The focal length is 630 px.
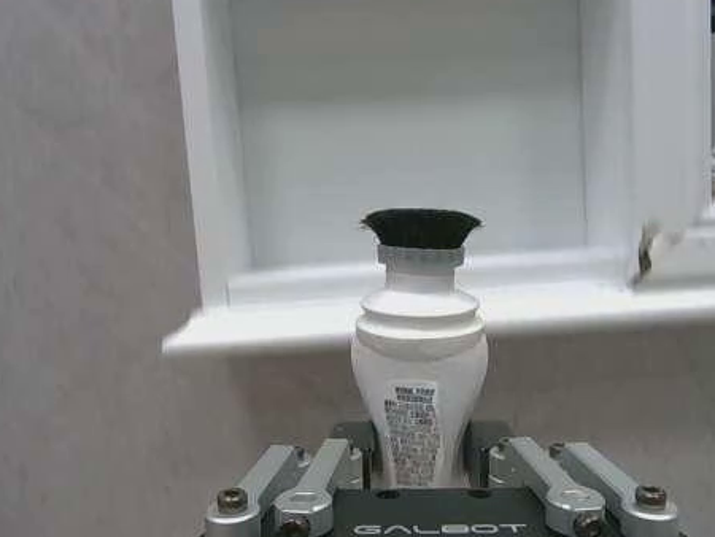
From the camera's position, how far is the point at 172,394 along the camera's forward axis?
52.7cm

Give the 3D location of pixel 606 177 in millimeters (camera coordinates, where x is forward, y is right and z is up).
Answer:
(441, 179, 65)

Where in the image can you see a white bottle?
(417, 380)

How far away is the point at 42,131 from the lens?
51.5cm

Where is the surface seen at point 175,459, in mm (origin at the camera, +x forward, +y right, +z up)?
(531, -154, -163)

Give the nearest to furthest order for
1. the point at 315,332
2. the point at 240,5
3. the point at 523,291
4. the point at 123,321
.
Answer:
the point at 315,332 < the point at 523,291 < the point at 240,5 < the point at 123,321

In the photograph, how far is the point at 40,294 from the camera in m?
0.525

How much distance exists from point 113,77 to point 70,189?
97 mm

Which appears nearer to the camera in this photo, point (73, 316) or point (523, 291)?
point (523, 291)

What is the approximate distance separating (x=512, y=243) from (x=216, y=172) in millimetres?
232

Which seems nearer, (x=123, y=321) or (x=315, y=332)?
(x=315, y=332)

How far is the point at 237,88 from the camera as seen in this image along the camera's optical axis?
0.490 m

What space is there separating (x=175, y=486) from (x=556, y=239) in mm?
380

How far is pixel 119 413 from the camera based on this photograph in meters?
0.530

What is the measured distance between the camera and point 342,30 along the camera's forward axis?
48.5 centimetres

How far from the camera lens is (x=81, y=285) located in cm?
52.4

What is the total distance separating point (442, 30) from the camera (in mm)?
484

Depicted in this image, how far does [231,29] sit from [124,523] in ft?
1.370
